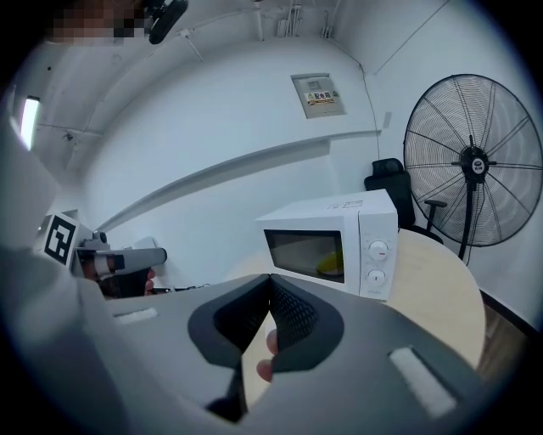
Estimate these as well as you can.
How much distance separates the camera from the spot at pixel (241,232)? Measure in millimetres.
The depth is 1396 mm.
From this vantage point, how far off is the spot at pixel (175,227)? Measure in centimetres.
Roughly 141.3 cm.
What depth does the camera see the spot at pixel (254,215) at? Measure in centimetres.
Looks like 136.0 cm.
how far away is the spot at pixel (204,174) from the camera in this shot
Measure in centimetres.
That's 129.4 cm.
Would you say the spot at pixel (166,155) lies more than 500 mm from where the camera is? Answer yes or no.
Yes
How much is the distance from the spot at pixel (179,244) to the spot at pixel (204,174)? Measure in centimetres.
They're about 97.4 cm apart.
